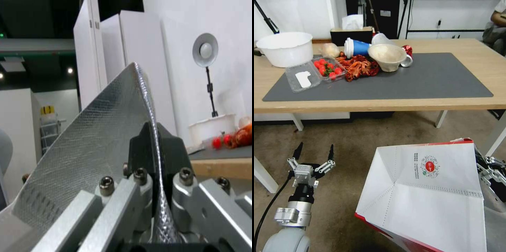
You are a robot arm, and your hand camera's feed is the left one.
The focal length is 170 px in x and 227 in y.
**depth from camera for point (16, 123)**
2.95 metres

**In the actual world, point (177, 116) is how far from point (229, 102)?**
0.56 metres

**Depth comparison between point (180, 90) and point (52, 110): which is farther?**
point (52, 110)

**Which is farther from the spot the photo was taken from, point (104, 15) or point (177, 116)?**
point (104, 15)

